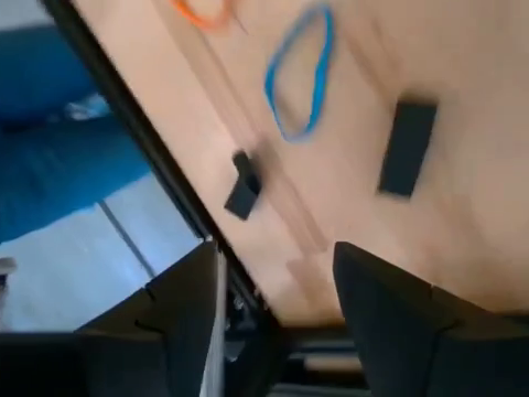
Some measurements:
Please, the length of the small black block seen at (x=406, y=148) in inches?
Around 2.2 in.
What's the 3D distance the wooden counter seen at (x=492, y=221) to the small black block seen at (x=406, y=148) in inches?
Around 2.4 in.
